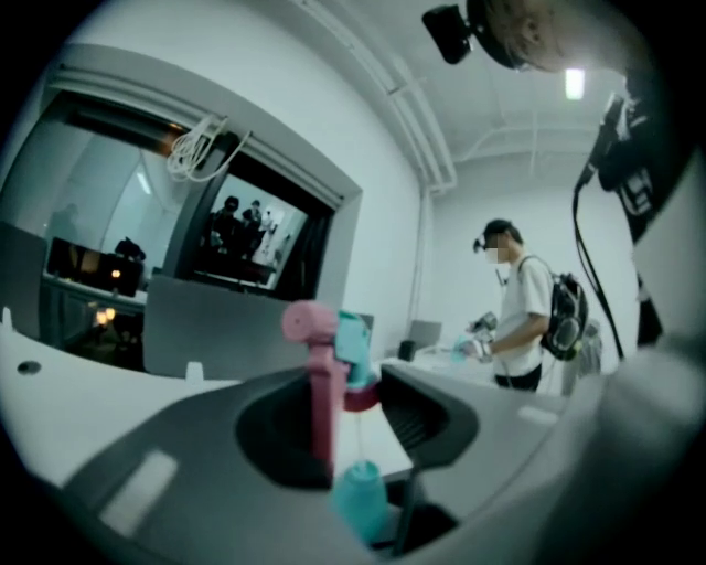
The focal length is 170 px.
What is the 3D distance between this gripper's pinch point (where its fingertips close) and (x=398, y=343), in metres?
1.562

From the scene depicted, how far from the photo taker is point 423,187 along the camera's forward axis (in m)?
1.881

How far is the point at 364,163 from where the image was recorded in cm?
99.4

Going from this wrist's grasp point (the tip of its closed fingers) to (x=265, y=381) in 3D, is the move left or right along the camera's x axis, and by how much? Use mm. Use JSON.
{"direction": "left", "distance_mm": 47}

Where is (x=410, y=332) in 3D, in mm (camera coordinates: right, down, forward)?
(374, 325, 1040)

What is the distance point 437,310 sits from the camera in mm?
1800

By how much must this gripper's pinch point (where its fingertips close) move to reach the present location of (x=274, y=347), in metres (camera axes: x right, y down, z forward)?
(-0.241, 0.132, 0.328)

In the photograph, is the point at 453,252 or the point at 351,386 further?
the point at 453,252

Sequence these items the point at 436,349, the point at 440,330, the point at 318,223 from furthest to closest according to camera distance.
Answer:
1. the point at 440,330
2. the point at 436,349
3. the point at 318,223

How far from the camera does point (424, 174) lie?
1736 millimetres

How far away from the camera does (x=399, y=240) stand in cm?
141.9

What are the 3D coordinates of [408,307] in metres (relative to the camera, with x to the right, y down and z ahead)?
(0.559, 0.245, 1.650)

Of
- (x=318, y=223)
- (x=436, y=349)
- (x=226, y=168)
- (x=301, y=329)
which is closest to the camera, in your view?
(x=301, y=329)

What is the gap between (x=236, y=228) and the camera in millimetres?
864

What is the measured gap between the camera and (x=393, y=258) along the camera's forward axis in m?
1.323

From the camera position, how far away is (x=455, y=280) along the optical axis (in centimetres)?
173.7

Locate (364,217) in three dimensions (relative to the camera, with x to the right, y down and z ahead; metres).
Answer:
(0.065, -0.418, 1.007)

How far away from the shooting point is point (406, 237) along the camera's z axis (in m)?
1.533

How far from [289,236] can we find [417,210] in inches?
57.82

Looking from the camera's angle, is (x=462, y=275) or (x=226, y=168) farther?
(x=462, y=275)

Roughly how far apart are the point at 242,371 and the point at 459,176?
294.7 cm

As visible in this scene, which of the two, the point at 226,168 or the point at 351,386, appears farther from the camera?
the point at 226,168

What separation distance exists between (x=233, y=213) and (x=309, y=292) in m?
0.691

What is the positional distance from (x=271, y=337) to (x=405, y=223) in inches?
58.60

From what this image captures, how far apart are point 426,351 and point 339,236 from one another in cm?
108.2

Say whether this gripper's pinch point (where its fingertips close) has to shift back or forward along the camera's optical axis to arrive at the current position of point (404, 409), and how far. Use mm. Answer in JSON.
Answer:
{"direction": "back", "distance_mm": 39}

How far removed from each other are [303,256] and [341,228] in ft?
1.062
